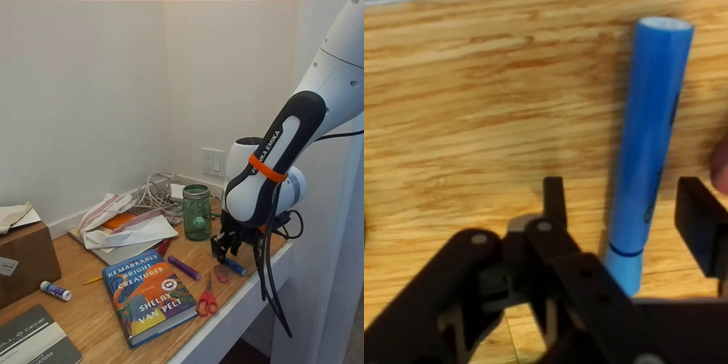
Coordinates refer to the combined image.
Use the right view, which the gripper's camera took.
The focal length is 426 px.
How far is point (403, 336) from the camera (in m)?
0.084
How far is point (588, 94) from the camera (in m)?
0.154
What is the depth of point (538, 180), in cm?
17.3
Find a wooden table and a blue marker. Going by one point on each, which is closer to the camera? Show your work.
Wooden table: at (447, 178), depth: about 17.2 cm
Blue marker: at (651, 137), depth: about 14.5 cm
Compare the depths: 14.5 < 17.2
Closer to the camera: blue marker
